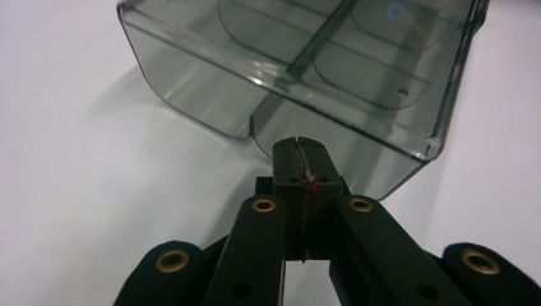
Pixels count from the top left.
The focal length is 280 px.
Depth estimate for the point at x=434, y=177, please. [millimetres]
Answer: 136
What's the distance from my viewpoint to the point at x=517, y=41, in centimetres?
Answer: 20.0
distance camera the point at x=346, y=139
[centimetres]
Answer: 9.5
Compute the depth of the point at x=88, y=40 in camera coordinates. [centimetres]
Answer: 16.6
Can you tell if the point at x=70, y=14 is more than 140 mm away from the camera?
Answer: yes
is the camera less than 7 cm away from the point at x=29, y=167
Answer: no
